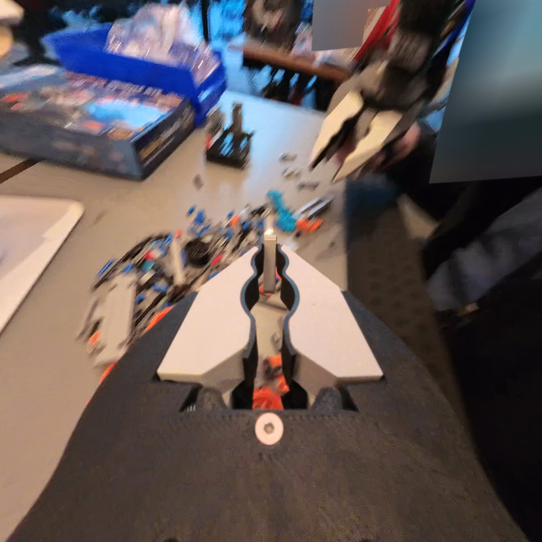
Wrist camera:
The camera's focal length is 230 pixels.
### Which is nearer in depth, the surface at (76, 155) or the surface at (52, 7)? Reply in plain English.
The closer one is the surface at (76, 155).

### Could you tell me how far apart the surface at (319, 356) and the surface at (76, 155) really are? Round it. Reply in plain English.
Approximately 47 cm.

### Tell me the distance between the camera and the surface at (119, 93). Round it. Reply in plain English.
About 42 cm from the camera.

